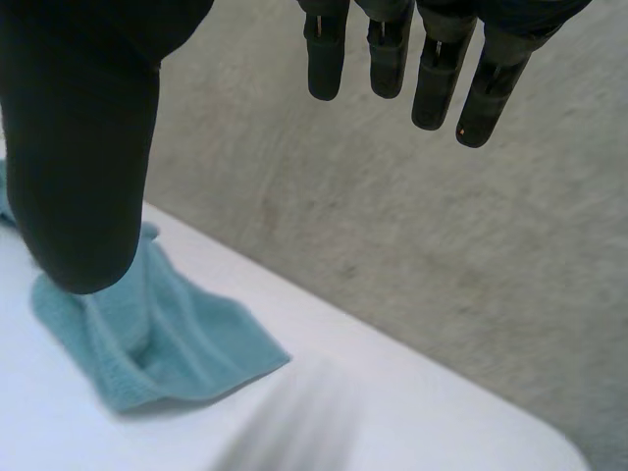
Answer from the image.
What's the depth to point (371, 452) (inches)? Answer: 17.6 in
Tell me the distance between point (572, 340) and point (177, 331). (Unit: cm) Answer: 59.2 cm
